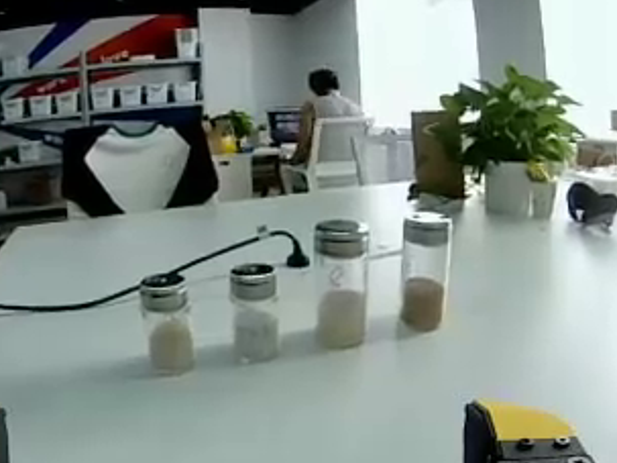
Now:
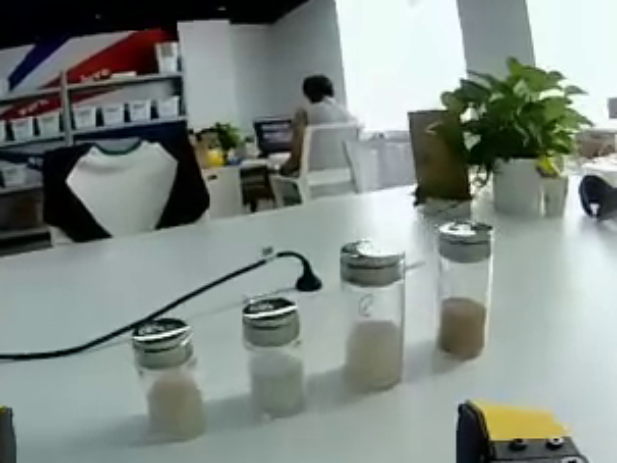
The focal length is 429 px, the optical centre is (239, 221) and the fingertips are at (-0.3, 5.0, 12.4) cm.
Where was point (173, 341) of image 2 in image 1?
[173, 290]
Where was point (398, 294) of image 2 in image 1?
[362, 267]
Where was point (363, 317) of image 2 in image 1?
[334, 286]
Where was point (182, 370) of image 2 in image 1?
[179, 315]
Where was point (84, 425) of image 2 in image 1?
[93, 363]
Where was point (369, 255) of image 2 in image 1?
[338, 230]
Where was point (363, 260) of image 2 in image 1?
[333, 234]
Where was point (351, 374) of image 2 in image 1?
[320, 333]
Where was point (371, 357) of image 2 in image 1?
[339, 321]
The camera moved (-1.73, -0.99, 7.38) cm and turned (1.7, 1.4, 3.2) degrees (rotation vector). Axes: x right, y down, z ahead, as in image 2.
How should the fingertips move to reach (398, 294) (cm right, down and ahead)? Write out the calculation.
Same point in image 1: (362, 267)
Lens distortion: too large to triangulate
Depth by eye ≈ 32.2 cm
Right of the camera ≈ 12.6 cm
Down from the camera ≈ 5.8 cm
From the fingertips = (right, down, depth) − fingertips = (12.6, 5.8, 32.2) − (-0.3, 5.0, 12.4) = (12.9, 0.8, 19.8) cm
If I closed now, would that point be between the fingertips? no
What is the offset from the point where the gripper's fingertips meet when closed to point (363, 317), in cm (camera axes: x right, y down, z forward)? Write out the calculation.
Same point in image 1: (334, 286)
Lens distortion: too large to triangulate
Depth by eye ≈ 32.4 cm
Right of the camera ≈ 9.8 cm
Down from the camera ≈ 7.5 cm
From the fingertips = (right, down, depth) − fingertips = (9.8, 7.5, 32.4) − (-0.3, 5.0, 12.4) = (10.1, 2.5, 20.0) cm
If I closed now, would that point be between the fingertips? no
